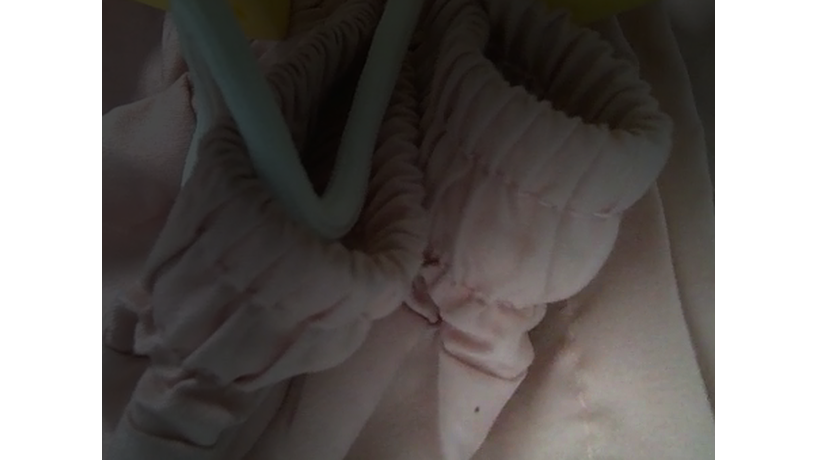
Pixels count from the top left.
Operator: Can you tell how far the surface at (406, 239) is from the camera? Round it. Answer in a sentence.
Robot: The surface at (406, 239) has a depth from the camera of 7 cm.
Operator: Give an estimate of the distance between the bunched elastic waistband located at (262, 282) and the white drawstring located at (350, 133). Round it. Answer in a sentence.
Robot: The vector from the bunched elastic waistband located at (262, 282) to the white drawstring located at (350, 133) has a length of 2 cm.
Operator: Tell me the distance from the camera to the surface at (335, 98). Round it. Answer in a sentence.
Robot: The z-distance from the camera to the surface at (335, 98) is 8 cm.
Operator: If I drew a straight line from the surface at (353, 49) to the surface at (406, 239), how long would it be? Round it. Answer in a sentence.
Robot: Going straight from the surface at (353, 49) to the surface at (406, 239) covers 3 cm.
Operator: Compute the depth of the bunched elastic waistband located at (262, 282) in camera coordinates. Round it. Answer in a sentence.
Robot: From where the picture was taken, the bunched elastic waistband located at (262, 282) is about 6 cm away.
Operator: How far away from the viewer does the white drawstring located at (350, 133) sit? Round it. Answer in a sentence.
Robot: From the lens, the white drawstring located at (350, 133) is about 7 cm away.
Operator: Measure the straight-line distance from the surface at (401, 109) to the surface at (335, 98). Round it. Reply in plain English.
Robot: Straight-line distance, the surface at (401, 109) to the surface at (335, 98): 1 cm.
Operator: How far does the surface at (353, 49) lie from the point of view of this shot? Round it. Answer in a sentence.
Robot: From the lens, the surface at (353, 49) is about 8 cm away.
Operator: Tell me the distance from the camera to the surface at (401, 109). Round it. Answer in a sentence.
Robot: The surface at (401, 109) appears at a camera distance of 8 cm.
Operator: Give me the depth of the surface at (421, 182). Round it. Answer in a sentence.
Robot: From the lens, the surface at (421, 182) is about 7 cm away.
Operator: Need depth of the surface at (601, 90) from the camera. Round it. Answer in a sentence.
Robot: In this image, the depth of the surface at (601, 90) is roughly 7 cm.
